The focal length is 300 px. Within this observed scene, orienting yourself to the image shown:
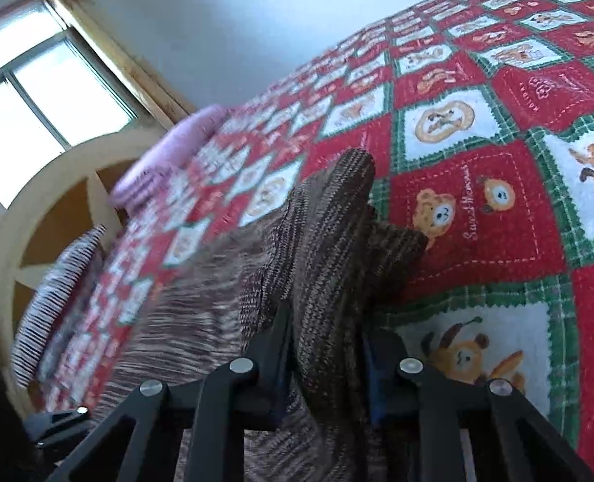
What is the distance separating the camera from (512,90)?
156 millimetres

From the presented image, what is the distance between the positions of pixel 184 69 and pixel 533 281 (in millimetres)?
1931

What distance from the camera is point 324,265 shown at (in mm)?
100

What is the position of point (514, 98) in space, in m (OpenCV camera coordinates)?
(0.151, -0.100, 0.151)

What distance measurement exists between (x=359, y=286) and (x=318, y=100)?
39.5 centimetres

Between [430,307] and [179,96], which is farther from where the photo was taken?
[179,96]

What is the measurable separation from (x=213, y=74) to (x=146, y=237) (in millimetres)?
1346

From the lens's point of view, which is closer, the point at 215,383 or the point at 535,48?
the point at 215,383

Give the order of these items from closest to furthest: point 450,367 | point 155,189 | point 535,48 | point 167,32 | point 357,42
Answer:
point 450,367
point 535,48
point 357,42
point 155,189
point 167,32

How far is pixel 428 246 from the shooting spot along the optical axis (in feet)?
0.45

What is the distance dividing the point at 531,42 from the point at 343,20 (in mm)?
1445

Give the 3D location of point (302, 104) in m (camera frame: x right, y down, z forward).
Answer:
(0.006, -0.227, 0.465)

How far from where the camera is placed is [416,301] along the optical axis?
0.12m

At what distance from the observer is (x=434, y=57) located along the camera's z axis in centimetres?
28.0

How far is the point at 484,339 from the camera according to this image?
3.61 inches

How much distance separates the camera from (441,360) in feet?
0.32

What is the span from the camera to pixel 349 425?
0.273 ft

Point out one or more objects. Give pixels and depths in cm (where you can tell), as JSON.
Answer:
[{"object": "pink pillow", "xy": [163, 158], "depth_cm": 92.9}, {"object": "striped pillow", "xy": [61, 285]}, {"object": "wooden headboard", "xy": [51, 197]}, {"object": "garment", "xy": [320, 236], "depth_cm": 10.6}]
